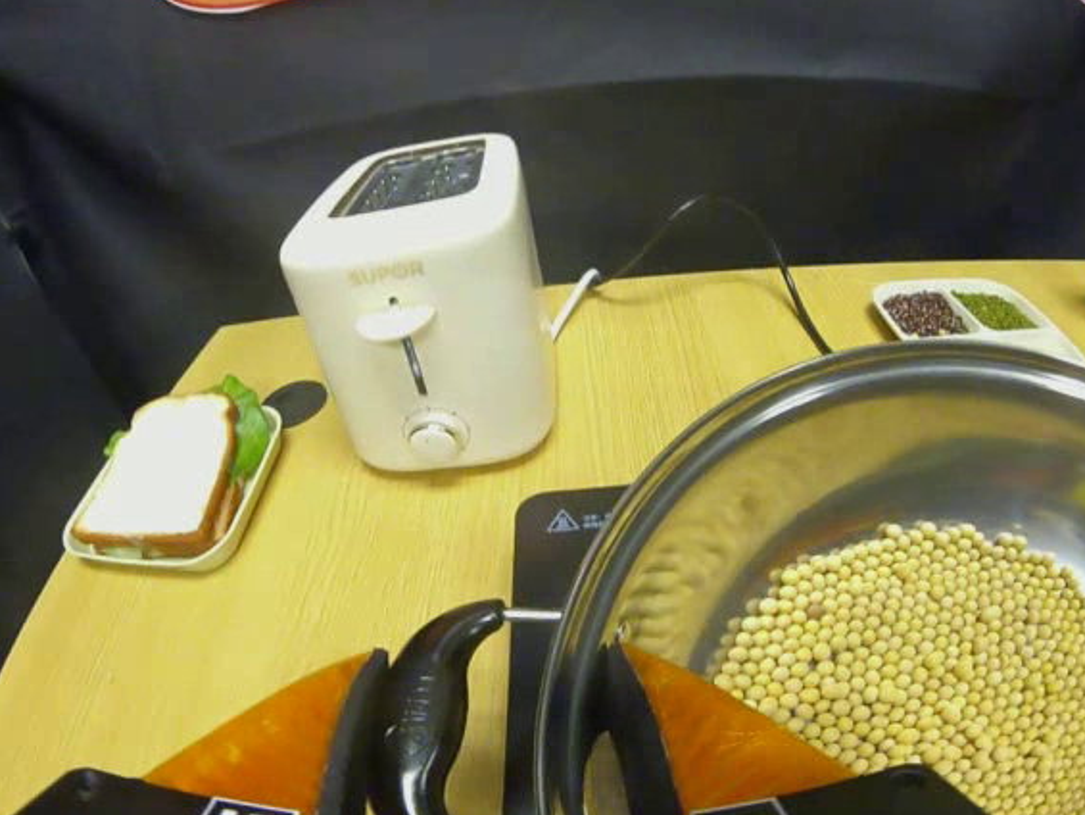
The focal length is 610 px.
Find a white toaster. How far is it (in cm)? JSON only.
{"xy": [423, 304], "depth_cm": 28.0}
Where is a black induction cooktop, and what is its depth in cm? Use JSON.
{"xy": [563, 531], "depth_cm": 24.9}
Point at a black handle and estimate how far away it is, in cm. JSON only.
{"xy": [429, 750], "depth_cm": 11.2}
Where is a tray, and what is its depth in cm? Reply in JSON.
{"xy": [229, 537], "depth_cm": 30.3}
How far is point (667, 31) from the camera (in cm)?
44.6
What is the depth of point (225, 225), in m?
0.547
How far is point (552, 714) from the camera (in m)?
0.122
